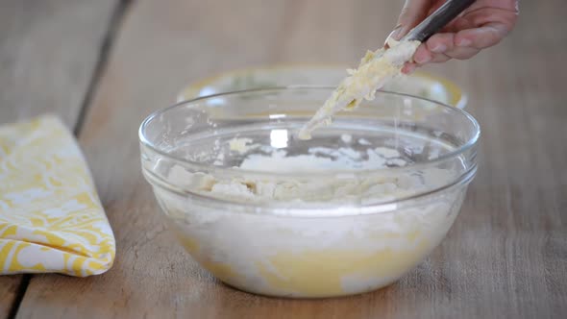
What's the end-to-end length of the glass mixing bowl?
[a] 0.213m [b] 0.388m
[a] 0.213m
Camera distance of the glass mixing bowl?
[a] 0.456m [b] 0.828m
[b] 0.828m
